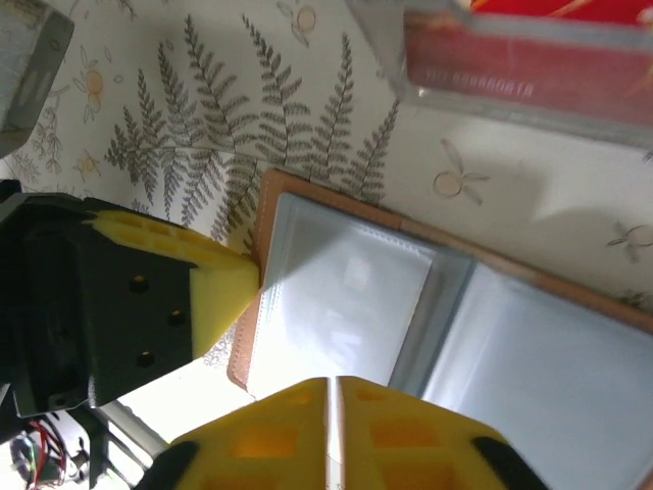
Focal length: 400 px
Q: Work out how far left or right the credit cards located at column 510, row 61 is from the claw. Use mm.
A: Right 45mm.
Q: Tell me whether the holder located at column 531, row 357 is left or right of the end effector.
A: Right.
Q: Compute the distance along the gripper's forward axis from the finger tips to the holder located at column 531, row 357. Use mm.
A: 20mm.
Q: So how far away from us is the credit cards located at column 510, row 61 in this picture in mm?
A: 99mm.
